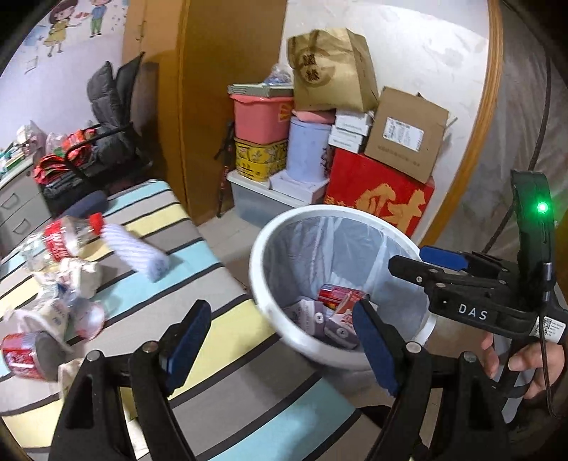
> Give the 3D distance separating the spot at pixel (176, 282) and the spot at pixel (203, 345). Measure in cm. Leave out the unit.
7.8
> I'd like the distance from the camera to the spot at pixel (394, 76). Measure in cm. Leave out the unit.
56.5
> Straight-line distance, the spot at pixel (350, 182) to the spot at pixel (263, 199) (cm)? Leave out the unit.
37.6
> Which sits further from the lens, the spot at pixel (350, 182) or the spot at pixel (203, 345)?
spot at pixel (350, 182)
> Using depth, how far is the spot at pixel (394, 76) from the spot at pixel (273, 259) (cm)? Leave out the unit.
84.4
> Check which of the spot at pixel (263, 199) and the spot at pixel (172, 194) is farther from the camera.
spot at pixel (263, 199)
